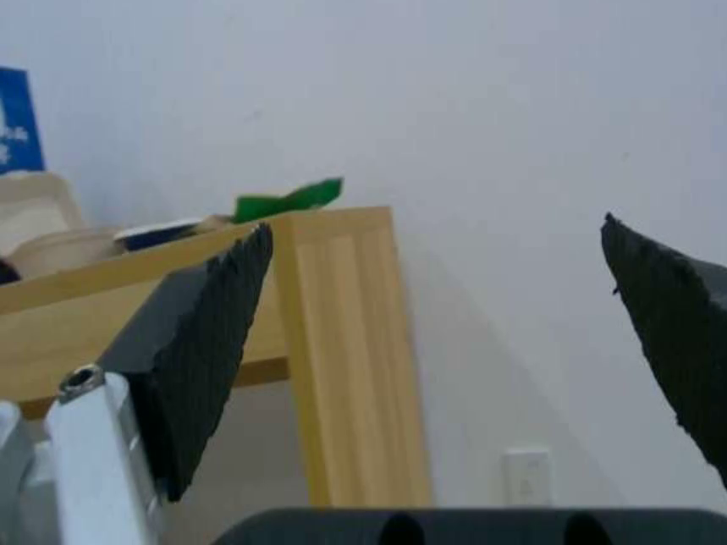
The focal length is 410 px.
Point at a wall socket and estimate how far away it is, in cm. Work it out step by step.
Pixel: (525, 465)
Opposite edges: (504, 478), (552, 476)
Apparent span = √((552 - 504)² + (478 - 476)²) = 48 px
True span ≈ 9.1 cm
Depth = focal length · true span / apparent span = 410 · 9.1 / 48 = 77.7 cm
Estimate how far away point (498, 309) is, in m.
0.80
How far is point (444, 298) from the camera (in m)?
0.82
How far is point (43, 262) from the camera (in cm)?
59.7
